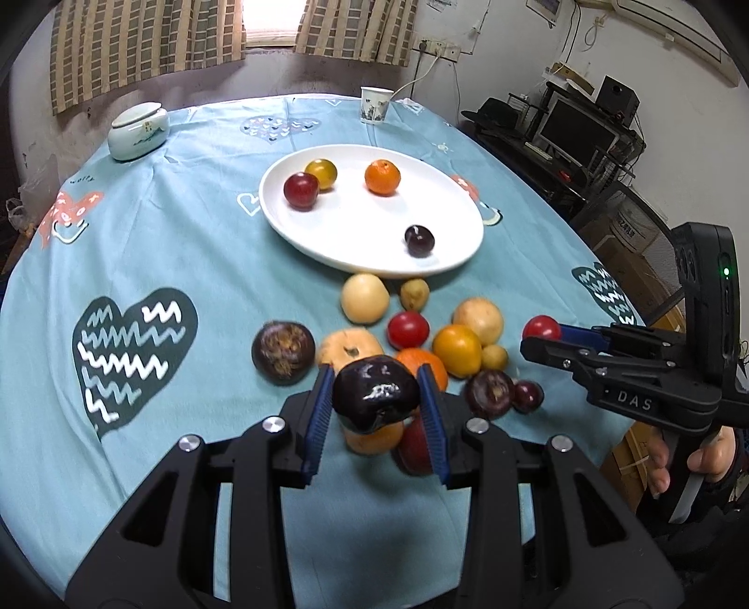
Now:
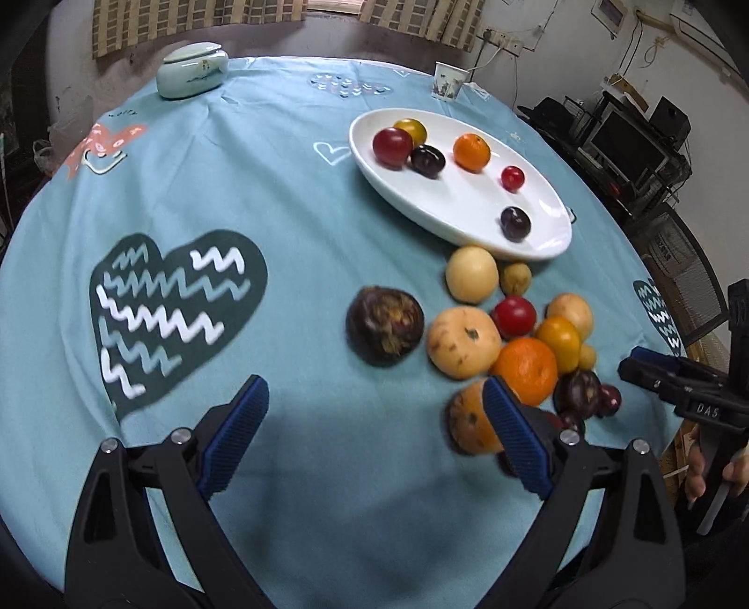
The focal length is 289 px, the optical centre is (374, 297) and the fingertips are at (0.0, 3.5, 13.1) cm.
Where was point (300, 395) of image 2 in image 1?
[221, 411]
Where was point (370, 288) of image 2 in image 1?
[269, 323]
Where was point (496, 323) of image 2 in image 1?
[387, 338]
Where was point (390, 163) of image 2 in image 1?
[300, 206]
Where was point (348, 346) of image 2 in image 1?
[256, 370]
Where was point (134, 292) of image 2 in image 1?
[105, 344]
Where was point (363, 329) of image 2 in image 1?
[261, 356]
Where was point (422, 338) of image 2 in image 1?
[314, 359]
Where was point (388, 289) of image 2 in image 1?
[283, 322]
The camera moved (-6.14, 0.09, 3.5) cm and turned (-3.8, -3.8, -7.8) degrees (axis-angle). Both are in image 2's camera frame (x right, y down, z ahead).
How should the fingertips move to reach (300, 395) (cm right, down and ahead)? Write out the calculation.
Same point in image 1: (221, 411)
Lens distortion: too large to triangulate
Estimated depth ≈ 13.9 cm
Right of the camera ≈ -3.8 cm
Down from the camera ≈ 5.0 cm
From the fingertips = (right, down, depth) - fingertips = (-3.8, 5.0, 13.9) - (0.0, 3.5, 13.1) = (-3.8, 1.5, 0.8) cm
Between the fingers? maybe
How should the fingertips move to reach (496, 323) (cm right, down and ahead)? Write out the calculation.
Same point in image 1: (387, 338)
Lens distortion: too large to triangulate
Estimated depth ≈ 18.4 cm
Right of the camera ≈ 8.3 cm
Down from the camera ≈ 1.7 cm
From the fingertips = (right, down, depth) - fingertips = (8.3, 1.7, 18.4) - (0.0, 3.5, 13.1) = (8.3, -1.8, 5.3) cm
Between the fingers? no
